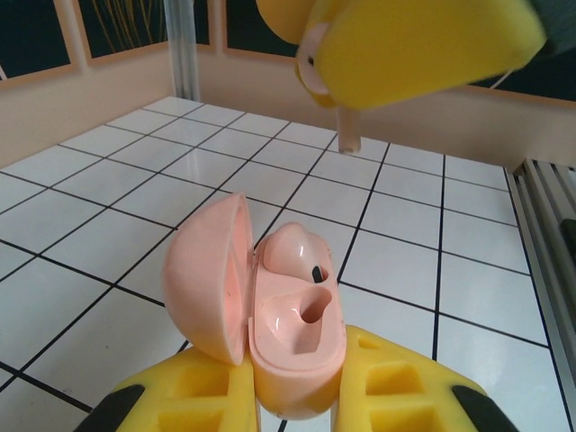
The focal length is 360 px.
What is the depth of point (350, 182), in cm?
54.1
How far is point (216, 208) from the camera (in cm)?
8.3
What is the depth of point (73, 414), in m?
0.248
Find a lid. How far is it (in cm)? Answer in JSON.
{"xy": [209, 256], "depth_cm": 7.0}
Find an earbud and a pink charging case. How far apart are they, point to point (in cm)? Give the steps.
Earbud: pixel (289, 252), depth ≈ 8.5 cm
Pink charging case: pixel (230, 306), depth ≈ 6.9 cm
Offset across the image ≈ 1.5 cm
Depth offset = 8.5 - 6.9 = 1.6 cm
Total distance = √(offset across the image² + depth offset²) = √(1.5² + 1.6²) = 2.2 cm
